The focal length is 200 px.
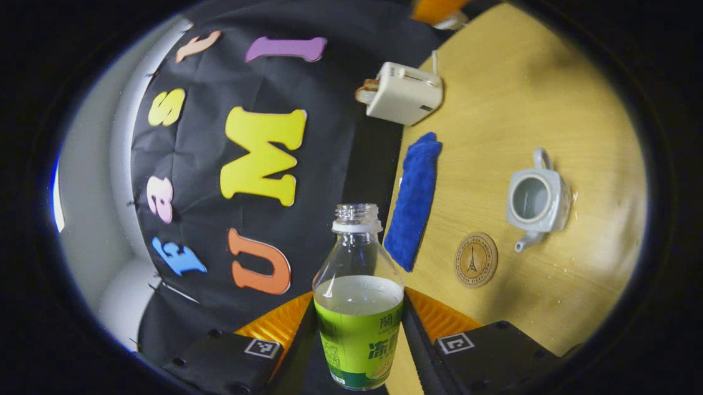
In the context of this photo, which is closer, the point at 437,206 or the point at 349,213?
the point at 349,213

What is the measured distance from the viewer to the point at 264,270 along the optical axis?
24.06 inches

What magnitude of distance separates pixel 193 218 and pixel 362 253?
765 millimetres

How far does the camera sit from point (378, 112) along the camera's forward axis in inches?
18.76

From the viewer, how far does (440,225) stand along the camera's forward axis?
1.044 feet

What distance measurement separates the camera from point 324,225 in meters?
0.58

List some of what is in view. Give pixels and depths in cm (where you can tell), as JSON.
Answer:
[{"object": "green-labelled water bottle", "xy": [358, 255]}, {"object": "small whitish lid", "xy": [452, 22]}, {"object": "white teapot", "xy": [535, 199]}, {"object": "white toaster", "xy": [402, 93], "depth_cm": 36.1}, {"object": "round coaster", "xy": [475, 260]}, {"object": "blue cloth", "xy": [415, 209]}]

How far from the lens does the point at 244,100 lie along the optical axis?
496 mm

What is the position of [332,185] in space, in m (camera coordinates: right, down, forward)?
(-0.054, -0.040, 0.560)

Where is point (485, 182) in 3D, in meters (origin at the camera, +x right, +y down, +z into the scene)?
(0.182, -0.025, 0.223)

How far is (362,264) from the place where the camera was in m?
0.11

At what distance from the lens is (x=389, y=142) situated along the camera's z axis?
0.57 m

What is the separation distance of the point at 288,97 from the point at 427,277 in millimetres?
638

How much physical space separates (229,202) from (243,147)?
207mm

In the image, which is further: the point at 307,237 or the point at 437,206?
the point at 307,237

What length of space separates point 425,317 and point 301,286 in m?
0.64

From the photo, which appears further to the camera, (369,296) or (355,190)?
(355,190)

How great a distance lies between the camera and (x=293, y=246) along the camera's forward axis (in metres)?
0.59
